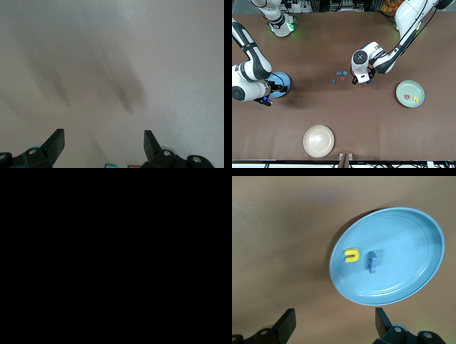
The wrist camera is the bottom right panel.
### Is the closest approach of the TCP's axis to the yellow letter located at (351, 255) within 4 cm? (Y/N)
N

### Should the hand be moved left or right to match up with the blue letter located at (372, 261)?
right

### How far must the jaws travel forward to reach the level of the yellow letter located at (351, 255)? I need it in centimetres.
roughly 8.3 cm

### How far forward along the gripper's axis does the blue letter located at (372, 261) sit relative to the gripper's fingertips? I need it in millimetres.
roughly 81 mm

